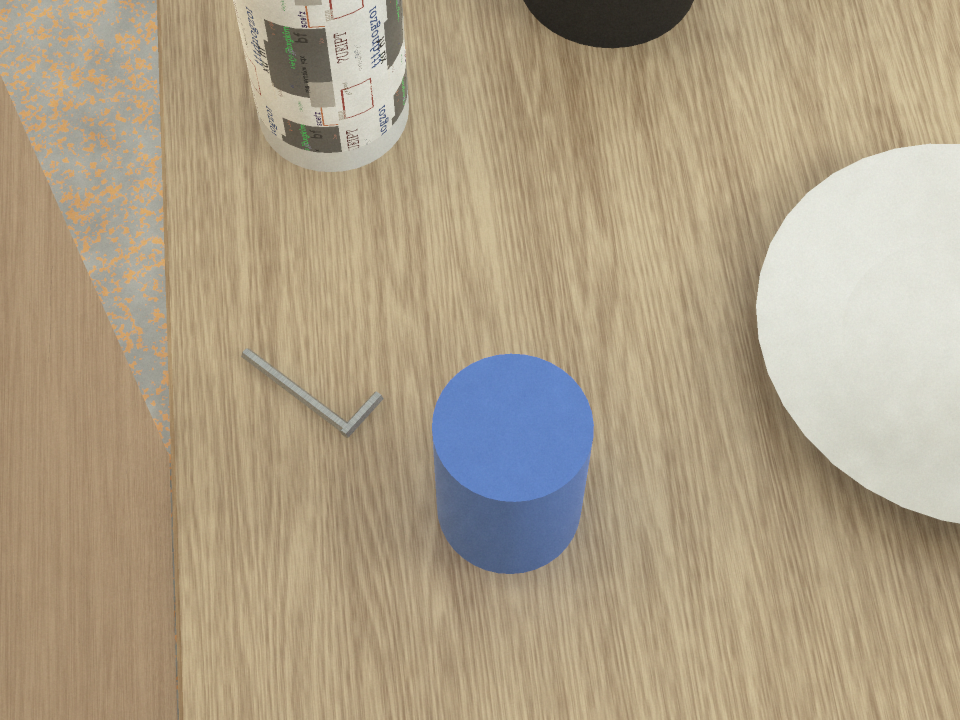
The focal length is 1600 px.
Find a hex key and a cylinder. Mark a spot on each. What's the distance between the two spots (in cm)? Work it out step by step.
Hex key: pixel (311, 400), depth ≈ 64.3 cm
Cylinder: pixel (511, 461), depth ≈ 55.4 cm
Offset in the image plane ≈ 8.1 cm
Depth offset = 64.3 - 55.4 = 8.9 cm
Straight-line distance = sqrt(offset in the image plane^2 + depth offset^2) = sqrt(8.1^2 + 8.9^2) = 12.0 cm
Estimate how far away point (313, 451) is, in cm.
63.8
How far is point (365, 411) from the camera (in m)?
0.641
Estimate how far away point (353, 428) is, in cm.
63.9
